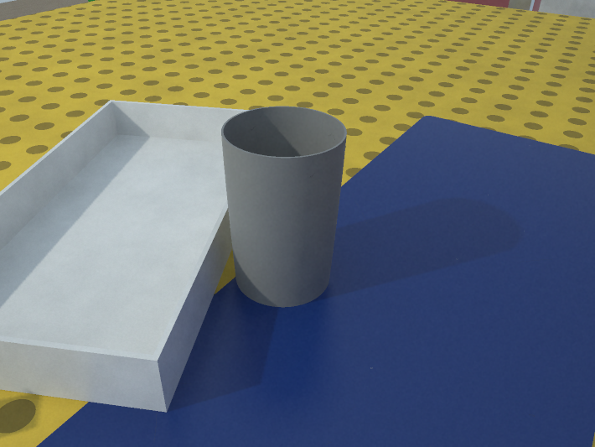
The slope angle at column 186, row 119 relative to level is 90 degrees.
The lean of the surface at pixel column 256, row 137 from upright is 2 degrees.
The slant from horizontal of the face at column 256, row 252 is 88 degrees.
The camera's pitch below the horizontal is 34 degrees.
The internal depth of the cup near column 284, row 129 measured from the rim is 4in.
